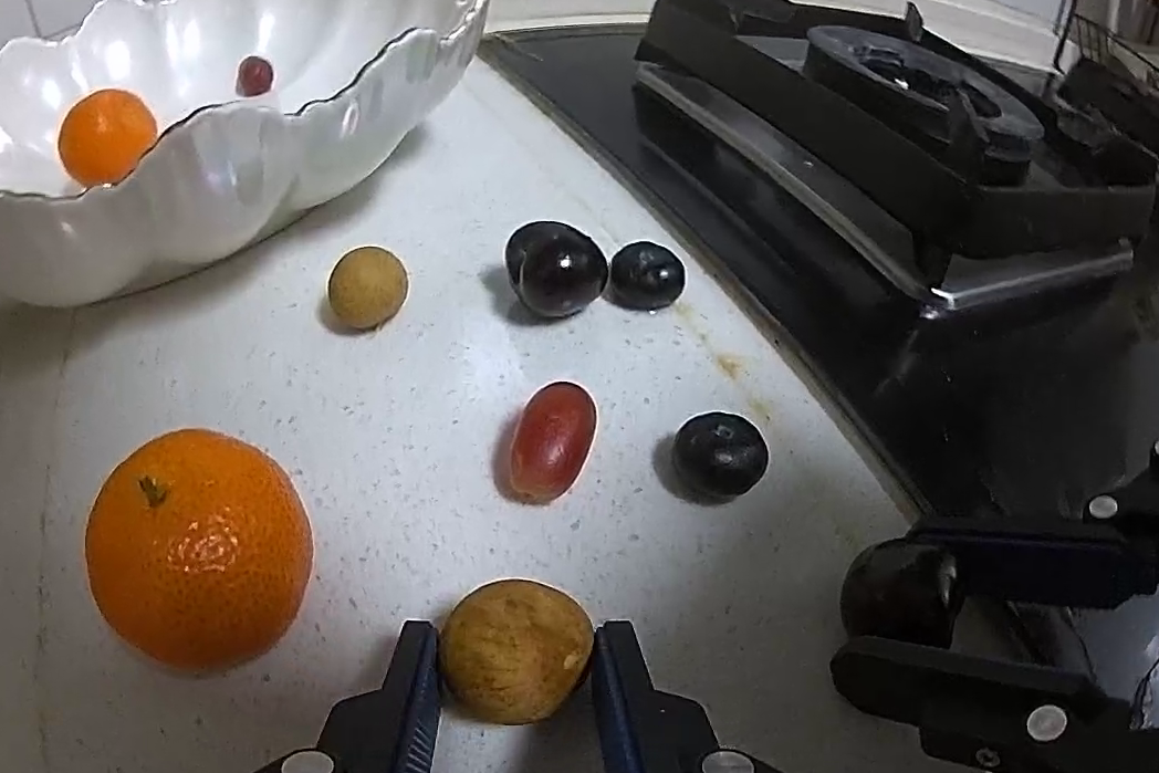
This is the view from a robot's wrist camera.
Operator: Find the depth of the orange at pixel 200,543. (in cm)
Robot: It's about 10.8 cm away.
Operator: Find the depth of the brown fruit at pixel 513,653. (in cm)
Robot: It's about 10.8 cm away.
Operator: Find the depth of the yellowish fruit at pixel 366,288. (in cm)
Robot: It's about 17.6 cm away.
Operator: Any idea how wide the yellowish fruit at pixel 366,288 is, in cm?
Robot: About 2.2 cm across.
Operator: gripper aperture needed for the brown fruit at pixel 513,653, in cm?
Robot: 2.5 cm or so.
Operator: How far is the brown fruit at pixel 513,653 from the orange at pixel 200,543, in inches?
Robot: Looks like 2.2 in.
